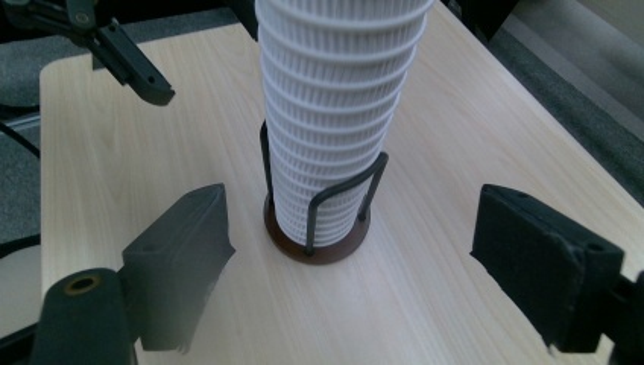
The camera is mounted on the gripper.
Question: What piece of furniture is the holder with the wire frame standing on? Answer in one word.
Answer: table

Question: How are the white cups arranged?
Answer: stacked together

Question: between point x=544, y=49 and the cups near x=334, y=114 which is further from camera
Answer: Point x=544, y=49

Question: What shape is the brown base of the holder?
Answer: round

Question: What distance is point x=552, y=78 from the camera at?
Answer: Approximately 1.452 meters

